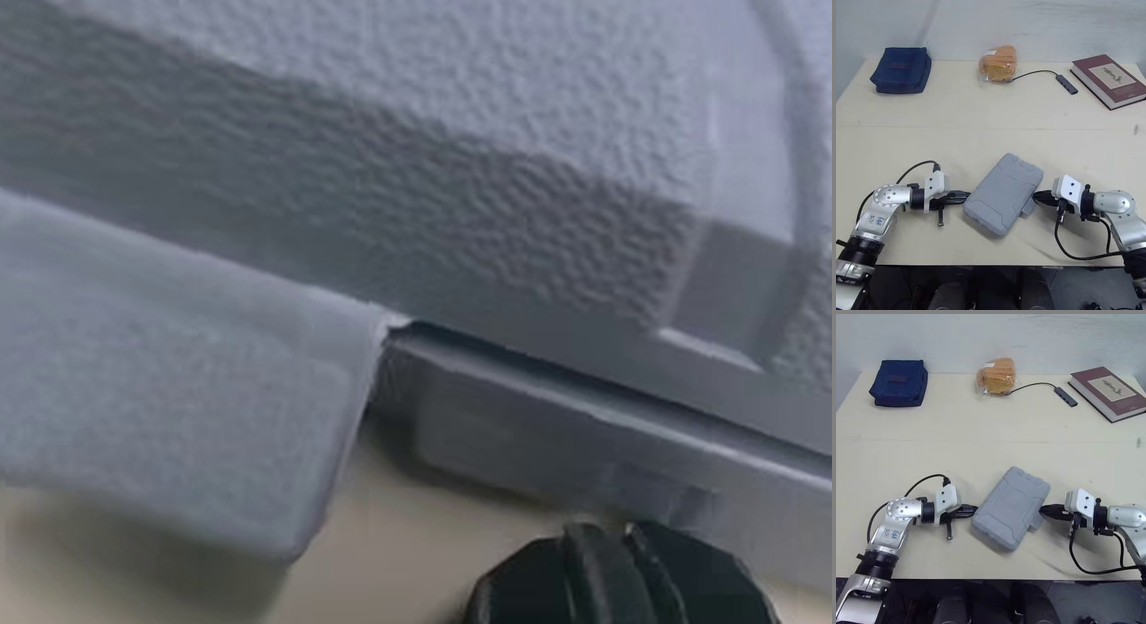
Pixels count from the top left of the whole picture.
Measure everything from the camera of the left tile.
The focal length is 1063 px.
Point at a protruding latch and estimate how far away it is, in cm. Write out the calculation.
Pixel: (99, 365)
Edges: (62, 489), (143, 240)
Size in the image = sqrt((143 - 62)**2 + (489 - 240)**2) = 262 px
Actual size ~ 1.8 cm
Depth = focal length * actual size / size in the image = 1063 * 1.8 / 262 = 7.3 cm
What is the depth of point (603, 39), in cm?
6.6
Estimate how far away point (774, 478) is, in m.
0.083
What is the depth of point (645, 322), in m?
0.073
